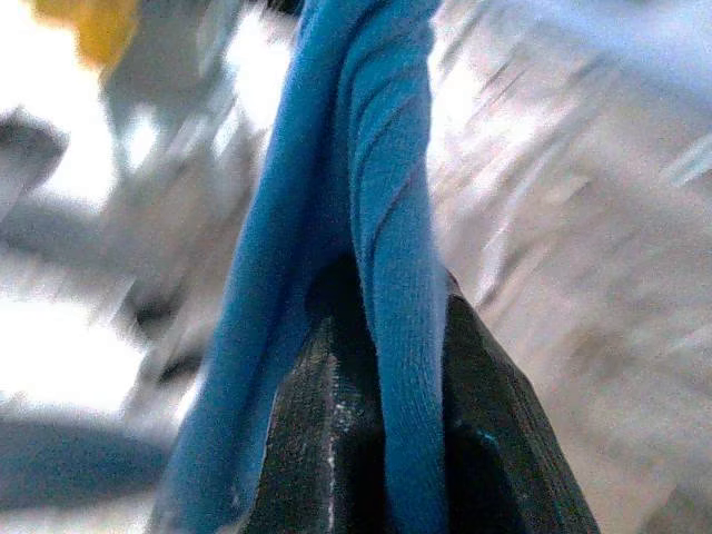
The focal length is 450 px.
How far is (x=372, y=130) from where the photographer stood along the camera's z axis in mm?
60

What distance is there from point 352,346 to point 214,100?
106.8 centimetres

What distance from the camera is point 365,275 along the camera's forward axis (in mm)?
62

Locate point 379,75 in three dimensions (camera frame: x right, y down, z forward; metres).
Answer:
(0.003, -0.025, 0.062)

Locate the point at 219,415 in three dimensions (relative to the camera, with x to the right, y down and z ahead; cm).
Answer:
(-2.9, 3.3, 9.8)

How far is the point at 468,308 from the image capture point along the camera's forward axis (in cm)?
7.0

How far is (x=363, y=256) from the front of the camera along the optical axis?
62mm

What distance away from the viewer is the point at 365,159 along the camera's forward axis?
6.0 cm

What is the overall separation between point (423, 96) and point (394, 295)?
27 mm

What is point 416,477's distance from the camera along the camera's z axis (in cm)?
5.6

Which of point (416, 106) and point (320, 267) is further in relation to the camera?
point (320, 267)

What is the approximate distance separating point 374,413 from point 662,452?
1185mm

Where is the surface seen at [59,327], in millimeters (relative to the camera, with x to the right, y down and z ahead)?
(-633, 141, 970)

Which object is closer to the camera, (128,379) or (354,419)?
(354,419)

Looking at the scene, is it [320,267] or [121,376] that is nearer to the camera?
[320,267]

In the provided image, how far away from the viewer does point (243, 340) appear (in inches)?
3.61

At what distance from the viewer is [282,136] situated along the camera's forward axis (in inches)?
3.00

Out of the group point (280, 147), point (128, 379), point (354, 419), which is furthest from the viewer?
point (128, 379)

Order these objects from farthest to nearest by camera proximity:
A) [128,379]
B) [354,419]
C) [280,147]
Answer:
[128,379]
[280,147]
[354,419]

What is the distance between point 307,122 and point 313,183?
0.033ft

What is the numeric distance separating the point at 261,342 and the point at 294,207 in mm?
29

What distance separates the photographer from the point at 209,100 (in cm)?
101.3
